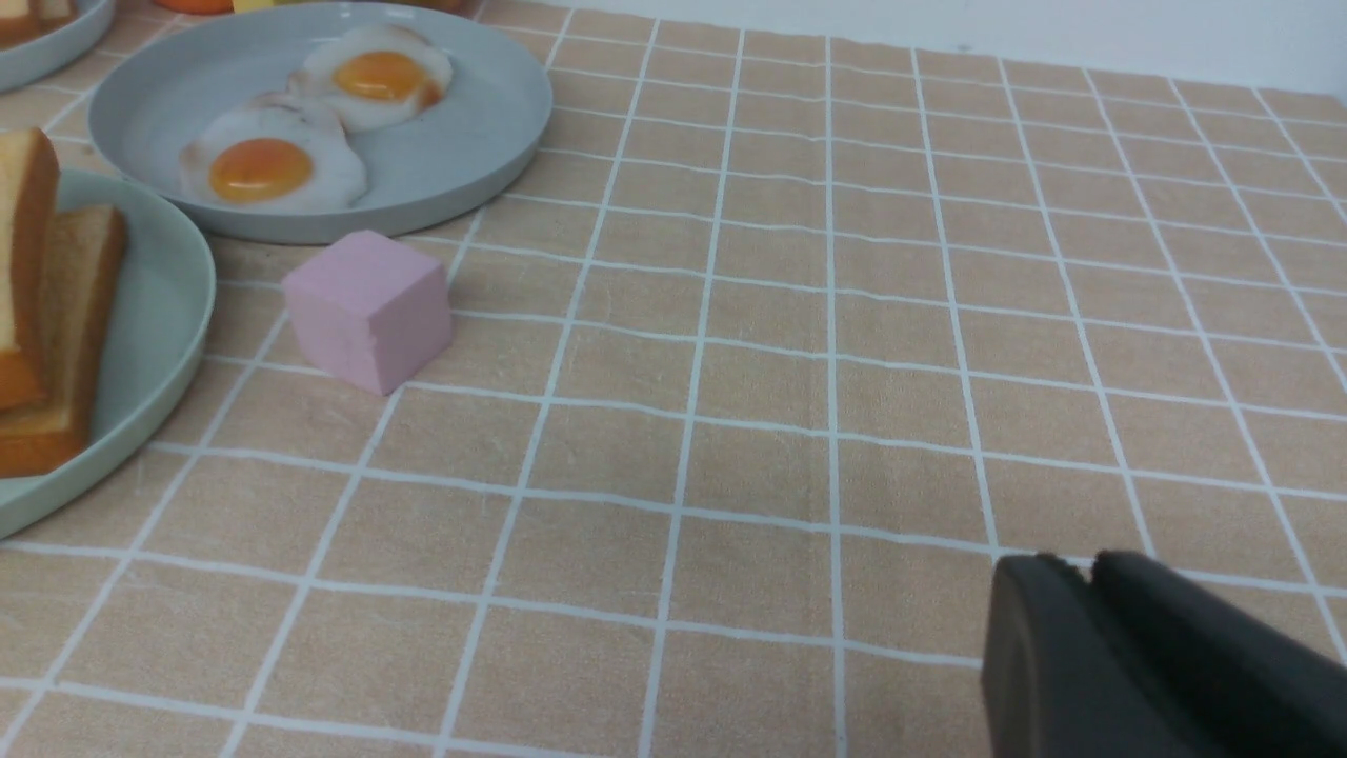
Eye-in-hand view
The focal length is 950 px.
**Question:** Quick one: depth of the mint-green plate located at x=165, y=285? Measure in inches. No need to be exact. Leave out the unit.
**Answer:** 13

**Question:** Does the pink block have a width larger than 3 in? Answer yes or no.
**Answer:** no

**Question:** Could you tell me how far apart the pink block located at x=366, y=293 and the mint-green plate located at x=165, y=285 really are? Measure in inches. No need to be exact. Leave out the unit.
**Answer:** 4

